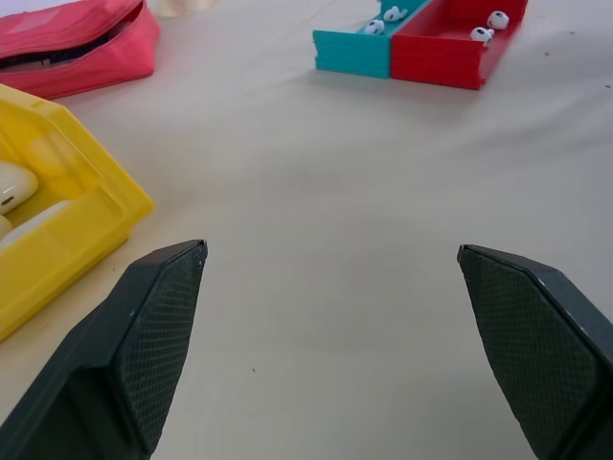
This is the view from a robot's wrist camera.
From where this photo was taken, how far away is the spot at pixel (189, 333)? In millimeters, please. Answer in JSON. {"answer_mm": 89}
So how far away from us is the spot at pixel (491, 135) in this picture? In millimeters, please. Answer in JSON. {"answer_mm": 255}
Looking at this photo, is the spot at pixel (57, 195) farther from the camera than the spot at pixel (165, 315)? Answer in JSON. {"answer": true}
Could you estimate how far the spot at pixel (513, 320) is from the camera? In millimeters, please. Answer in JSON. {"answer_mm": 75}
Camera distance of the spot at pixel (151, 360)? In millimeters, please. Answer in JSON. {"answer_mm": 66}
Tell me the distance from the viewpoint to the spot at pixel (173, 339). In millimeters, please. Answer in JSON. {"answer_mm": 76}
